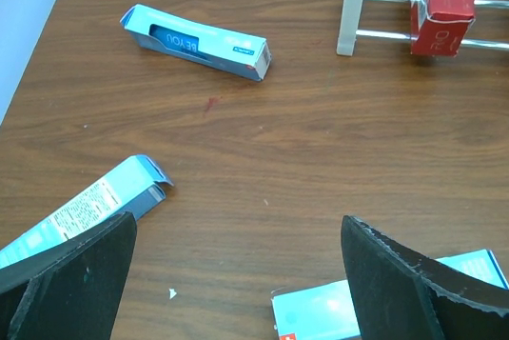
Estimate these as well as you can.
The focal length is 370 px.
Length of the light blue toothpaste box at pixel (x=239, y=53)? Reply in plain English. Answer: The actual length of the light blue toothpaste box at pixel (x=239, y=53) is close to 17.3 centimetres.
